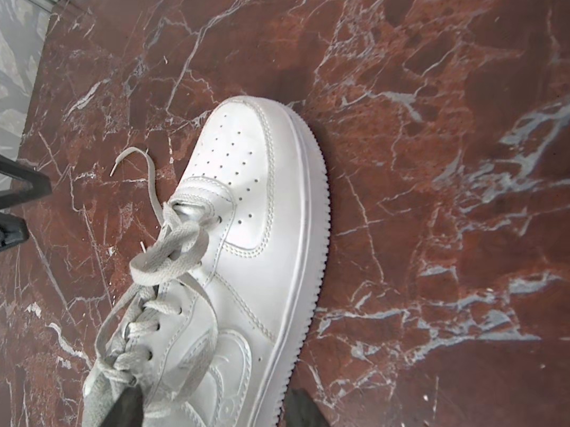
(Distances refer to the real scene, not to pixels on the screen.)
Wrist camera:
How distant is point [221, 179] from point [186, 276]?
6 centimetres
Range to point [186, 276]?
19 centimetres
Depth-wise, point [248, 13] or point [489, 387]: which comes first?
Point [489, 387]
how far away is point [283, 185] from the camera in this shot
22 centimetres
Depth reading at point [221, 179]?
21 centimetres
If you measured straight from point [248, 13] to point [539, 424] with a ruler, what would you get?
31 centimetres
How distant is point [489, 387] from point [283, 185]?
13 centimetres
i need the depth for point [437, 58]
22 centimetres
